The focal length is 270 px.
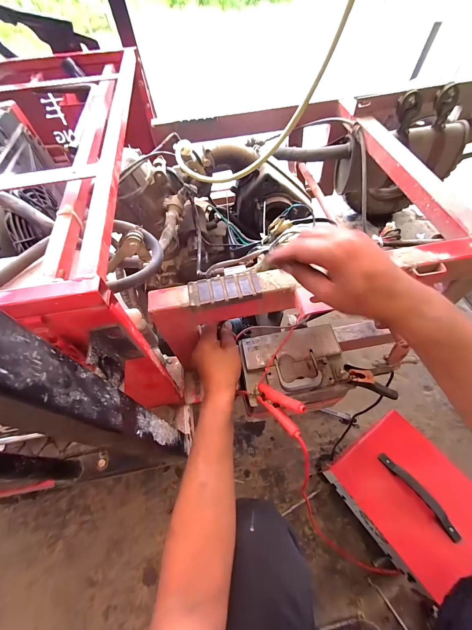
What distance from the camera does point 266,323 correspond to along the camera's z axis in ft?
2.437

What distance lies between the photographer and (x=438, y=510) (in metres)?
0.543

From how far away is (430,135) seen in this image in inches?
28.13

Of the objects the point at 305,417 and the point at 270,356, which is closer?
the point at 270,356

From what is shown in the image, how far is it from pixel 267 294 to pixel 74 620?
872 millimetres

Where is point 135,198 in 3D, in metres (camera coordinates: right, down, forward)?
(-0.206, -0.238, 0.544)

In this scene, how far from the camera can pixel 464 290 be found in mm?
484

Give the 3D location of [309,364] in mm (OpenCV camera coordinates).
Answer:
(127, 86, 462)

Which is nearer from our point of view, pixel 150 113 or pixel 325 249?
pixel 325 249

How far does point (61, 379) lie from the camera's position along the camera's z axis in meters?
0.172

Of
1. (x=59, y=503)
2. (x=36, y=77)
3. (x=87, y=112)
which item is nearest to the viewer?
(x=87, y=112)

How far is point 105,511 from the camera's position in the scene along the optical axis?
715 millimetres

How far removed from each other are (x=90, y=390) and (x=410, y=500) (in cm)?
70.1

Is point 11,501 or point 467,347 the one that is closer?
point 467,347

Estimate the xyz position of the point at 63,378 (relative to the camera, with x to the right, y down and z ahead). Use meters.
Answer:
(-0.113, 0.042, 0.175)

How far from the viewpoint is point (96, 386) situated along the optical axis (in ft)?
0.700

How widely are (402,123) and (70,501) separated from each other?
134.7cm

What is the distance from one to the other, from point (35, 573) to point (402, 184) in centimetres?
123.9

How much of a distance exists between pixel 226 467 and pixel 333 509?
1.720 feet

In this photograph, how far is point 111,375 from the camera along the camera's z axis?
29.6 centimetres

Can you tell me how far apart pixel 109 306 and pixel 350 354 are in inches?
32.60

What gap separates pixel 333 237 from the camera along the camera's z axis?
0.868ft

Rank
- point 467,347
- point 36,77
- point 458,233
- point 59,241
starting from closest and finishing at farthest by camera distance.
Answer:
point 467,347 < point 59,241 < point 458,233 < point 36,77
